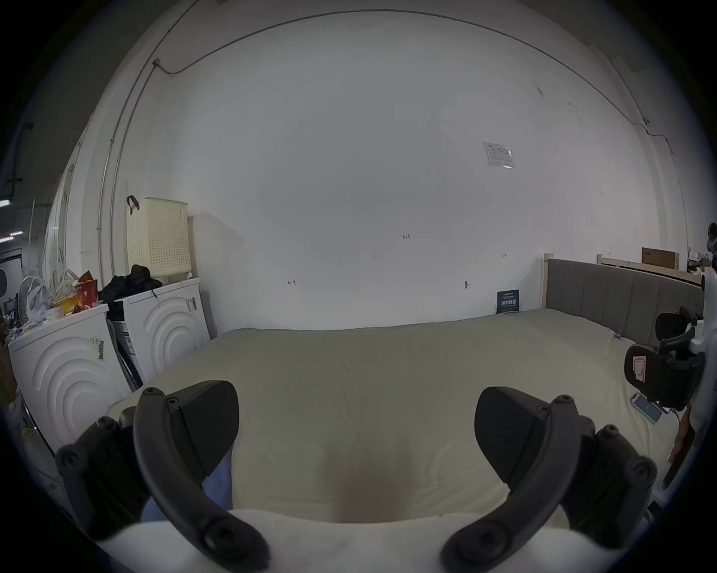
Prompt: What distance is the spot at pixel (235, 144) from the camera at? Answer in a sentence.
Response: The scene depth at the spot at pixel (235, 144) is 102.1 centimeters.

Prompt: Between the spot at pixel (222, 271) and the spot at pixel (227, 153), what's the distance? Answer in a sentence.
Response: The distance separating the spot at pixel (222, 271) and the spot at pixel (227, 153) is roughly 79.1 centimeters.

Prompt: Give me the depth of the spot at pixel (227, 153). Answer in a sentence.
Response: The spot at pixel (227, 153) appears at a camera distance of 103.2 centimeters.

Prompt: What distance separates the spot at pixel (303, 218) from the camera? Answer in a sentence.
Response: The spot at pixel (303, 218) has a depth from the camera of 109.0 centimeters.

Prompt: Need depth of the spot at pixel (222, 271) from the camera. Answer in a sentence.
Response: The range from the camera to the spot at pixel (222, 271) is 115.9 centimeters.

